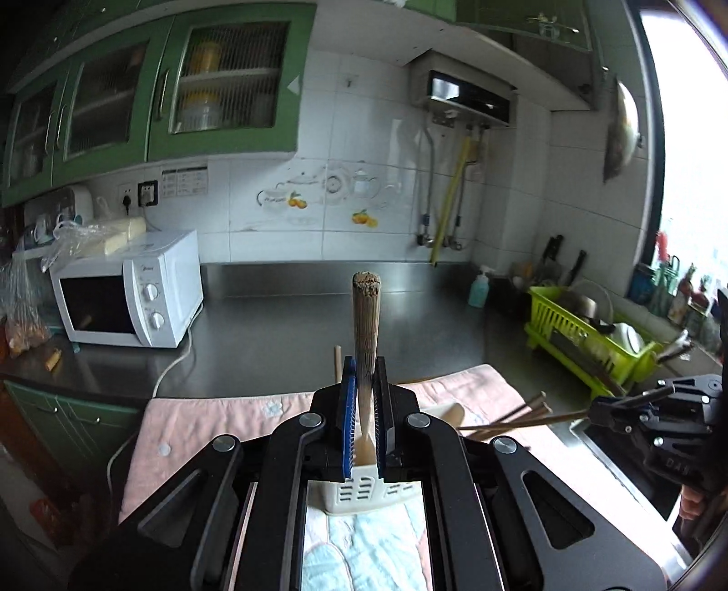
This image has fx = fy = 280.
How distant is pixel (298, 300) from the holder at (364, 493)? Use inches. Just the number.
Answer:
29.5
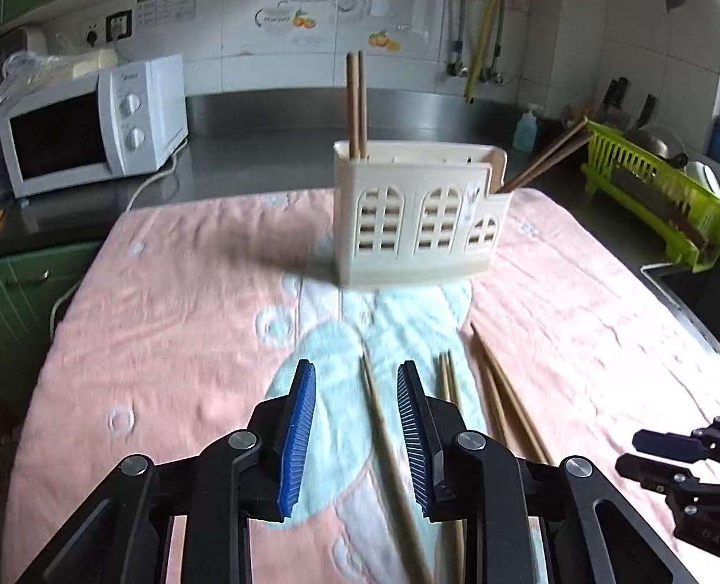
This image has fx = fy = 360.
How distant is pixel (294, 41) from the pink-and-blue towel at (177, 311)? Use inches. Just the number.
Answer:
34.9
